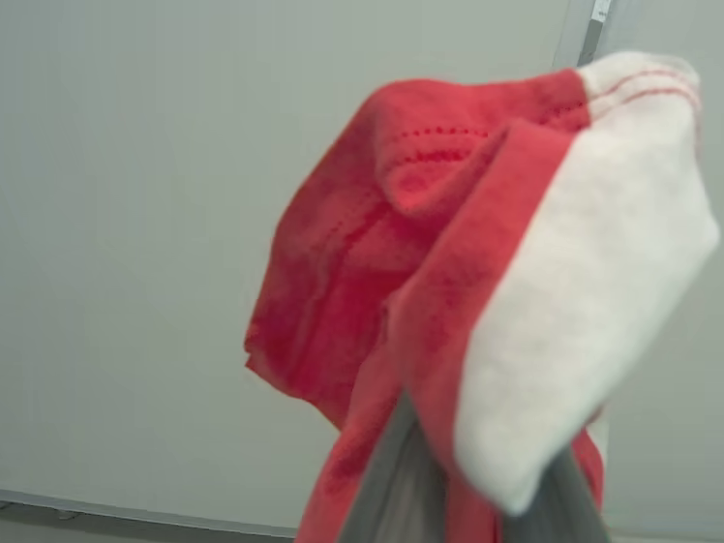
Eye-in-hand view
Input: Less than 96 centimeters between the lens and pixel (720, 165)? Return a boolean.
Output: True
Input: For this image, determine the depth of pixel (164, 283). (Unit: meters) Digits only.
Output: 0.66
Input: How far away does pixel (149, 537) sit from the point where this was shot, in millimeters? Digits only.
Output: 799
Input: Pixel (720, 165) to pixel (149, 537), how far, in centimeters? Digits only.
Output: 101
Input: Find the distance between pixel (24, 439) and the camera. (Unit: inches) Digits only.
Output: 29
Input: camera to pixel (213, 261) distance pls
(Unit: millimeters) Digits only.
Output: 650
